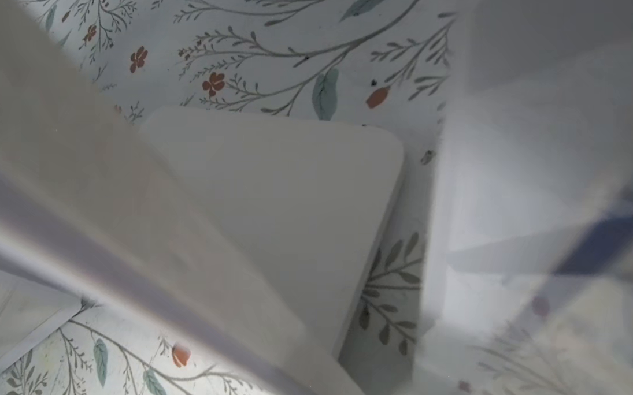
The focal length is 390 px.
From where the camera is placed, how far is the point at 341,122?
0.173 metres

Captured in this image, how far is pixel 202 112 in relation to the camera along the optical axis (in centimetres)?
20.4

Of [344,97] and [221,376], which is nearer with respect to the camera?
[221,376]

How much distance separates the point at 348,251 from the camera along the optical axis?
6.01 inches

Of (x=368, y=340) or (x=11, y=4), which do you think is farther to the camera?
(x=368, y=340)

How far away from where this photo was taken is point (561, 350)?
122 mm

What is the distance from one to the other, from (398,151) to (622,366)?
88 mm

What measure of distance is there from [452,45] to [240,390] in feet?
0.510

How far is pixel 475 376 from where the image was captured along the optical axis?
130 mm

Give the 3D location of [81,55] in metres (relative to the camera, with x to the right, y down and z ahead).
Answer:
(-0.177, -0.100, 0.272)

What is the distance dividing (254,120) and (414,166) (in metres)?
0.078

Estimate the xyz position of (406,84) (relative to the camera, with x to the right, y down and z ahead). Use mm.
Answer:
(34, -42, 172)

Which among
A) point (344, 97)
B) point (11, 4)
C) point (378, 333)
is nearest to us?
point (11, 4)

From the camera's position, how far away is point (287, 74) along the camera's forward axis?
0.196 meters

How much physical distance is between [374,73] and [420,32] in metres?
0.023

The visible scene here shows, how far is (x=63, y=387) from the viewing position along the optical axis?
0.617 ft

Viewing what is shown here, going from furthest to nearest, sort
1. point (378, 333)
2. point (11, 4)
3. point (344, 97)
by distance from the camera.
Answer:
point (344, 97) → point (378, 333) → point (11, 4)

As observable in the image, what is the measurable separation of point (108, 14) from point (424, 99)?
0.788ft

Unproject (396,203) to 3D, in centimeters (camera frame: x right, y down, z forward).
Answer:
(2.9, 0.3, 15.8)

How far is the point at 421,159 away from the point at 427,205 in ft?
0.058

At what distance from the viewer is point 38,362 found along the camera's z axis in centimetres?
20.1

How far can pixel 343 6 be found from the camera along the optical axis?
19.6 cm
